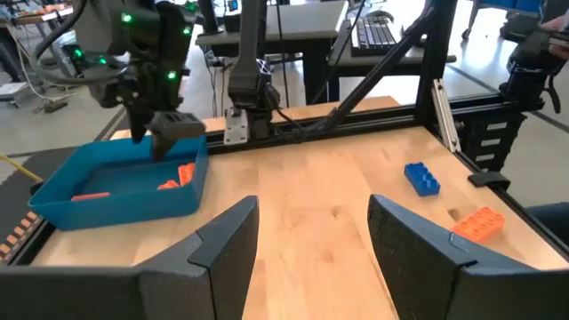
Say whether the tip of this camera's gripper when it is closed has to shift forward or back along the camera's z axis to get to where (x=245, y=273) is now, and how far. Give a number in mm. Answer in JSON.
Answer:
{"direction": "back", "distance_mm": 22}

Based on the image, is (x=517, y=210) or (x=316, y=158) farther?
(x=316, y=158)

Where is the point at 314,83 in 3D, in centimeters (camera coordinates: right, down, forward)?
(8.6, -25.1, 90.7)

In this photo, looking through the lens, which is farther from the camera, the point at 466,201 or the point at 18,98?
the point at 18,98

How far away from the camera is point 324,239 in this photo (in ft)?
1.35

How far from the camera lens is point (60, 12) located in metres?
3.66

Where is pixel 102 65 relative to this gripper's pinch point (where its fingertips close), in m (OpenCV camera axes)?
(-0.215, -0.128, 0.207)

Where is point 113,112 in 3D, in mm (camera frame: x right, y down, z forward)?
(-1836, -534, 3024)

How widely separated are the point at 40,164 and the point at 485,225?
2966mm

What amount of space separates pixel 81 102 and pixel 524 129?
431.0 cm

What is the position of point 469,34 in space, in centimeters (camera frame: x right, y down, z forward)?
(245.6, -172.8, 382.4)

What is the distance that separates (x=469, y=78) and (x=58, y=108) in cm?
443.6

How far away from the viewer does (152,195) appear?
0.43 meters

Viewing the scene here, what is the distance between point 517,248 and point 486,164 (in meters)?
0.40

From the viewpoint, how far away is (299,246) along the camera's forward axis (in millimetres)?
404

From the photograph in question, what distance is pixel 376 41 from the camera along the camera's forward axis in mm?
868

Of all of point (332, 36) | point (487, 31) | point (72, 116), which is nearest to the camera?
point (332, 36)

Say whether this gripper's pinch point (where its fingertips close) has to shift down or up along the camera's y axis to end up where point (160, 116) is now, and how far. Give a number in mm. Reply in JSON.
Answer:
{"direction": "up", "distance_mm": 77}

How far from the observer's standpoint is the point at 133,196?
1.409 feet

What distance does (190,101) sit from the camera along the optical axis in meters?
3.01

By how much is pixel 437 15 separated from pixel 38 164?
2.91 meters

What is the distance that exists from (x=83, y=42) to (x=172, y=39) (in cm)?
9.1

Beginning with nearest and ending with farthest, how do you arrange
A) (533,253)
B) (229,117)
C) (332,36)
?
1. (533,253)
2. (229,117)
3. (332,36)

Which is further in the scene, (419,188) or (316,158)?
(316,158)

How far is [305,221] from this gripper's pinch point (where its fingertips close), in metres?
0.34

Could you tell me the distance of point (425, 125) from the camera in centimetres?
63.6

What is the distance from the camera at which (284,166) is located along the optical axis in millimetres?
561
